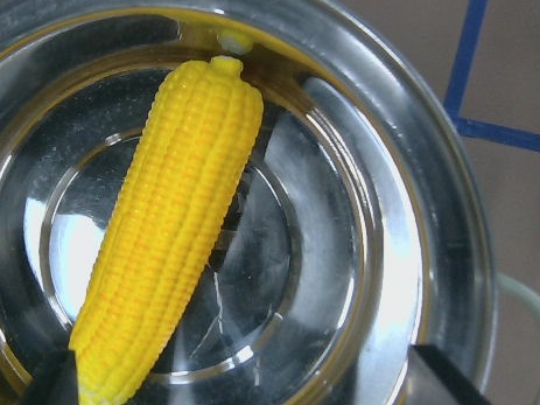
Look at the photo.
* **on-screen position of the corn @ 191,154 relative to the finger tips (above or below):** above
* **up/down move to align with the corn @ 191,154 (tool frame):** 2.2 inches up
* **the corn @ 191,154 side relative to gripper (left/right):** left
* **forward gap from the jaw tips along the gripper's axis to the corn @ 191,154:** 2.9 inches
